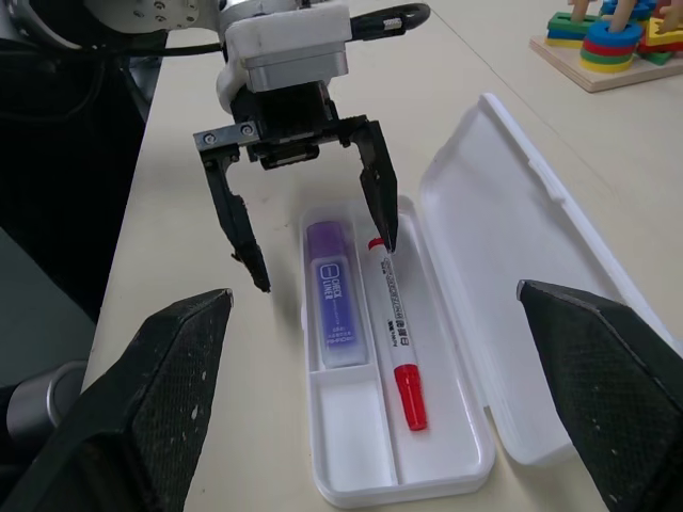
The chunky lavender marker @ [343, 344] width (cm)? Around 2.5 centimeters
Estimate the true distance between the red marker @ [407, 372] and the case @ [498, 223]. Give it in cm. Around 9.7 centimeters
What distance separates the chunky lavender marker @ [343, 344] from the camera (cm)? Around 25.3 centimeters
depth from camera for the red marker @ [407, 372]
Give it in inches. Around 9.3 inches
